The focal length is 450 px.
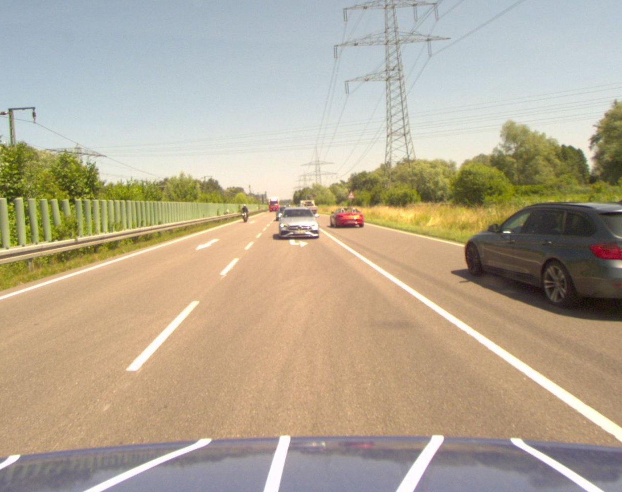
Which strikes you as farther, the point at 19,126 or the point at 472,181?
the point at 472,181

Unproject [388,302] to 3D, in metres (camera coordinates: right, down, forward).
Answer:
(1.25, 0.91, 7.63)

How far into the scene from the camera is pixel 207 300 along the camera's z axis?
8.09m

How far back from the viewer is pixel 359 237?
2121 centimetres

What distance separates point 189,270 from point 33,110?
21.1 meters

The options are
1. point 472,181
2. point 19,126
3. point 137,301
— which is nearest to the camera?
point 137,301

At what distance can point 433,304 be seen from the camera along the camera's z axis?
24.4 feet

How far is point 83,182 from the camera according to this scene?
774 inches

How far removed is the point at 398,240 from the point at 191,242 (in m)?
9.51

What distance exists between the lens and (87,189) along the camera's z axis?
66.9 ft

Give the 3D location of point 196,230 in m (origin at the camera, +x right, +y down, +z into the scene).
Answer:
(-7.63, -1.08, 29.30)

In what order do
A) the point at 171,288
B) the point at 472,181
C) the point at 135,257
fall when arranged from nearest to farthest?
the point at 171,288, the point at 135,257, the point at 472,181

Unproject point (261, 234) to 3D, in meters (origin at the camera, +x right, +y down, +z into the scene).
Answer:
(-2.80, -0.66, 24.74)

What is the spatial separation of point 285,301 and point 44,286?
6.07 meters

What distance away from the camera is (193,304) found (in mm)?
7747

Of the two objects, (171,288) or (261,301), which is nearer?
(261,301)

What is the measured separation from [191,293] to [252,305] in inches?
73.2

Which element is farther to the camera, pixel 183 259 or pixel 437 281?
pixel 183 259

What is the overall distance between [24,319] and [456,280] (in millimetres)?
7902

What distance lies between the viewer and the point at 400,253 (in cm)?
1451

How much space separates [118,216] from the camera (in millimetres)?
17636

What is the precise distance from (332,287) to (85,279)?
20.5 feet

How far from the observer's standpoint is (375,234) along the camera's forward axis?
74.9ft
